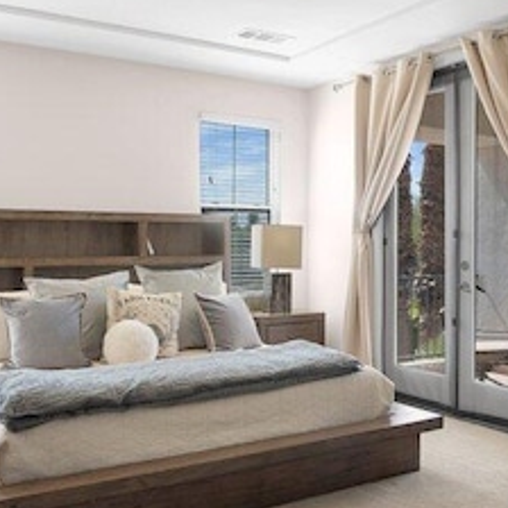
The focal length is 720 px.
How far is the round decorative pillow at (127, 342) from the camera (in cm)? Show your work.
Edges: (102, 342), (159, 342)
Real size ≈ 32.5 cm
Size in pixels = 159 - 102 = 57 px
Distance from the camera = focal length * real size / size in pixels = 720 * 32.5 / 57 = 410.5 cm
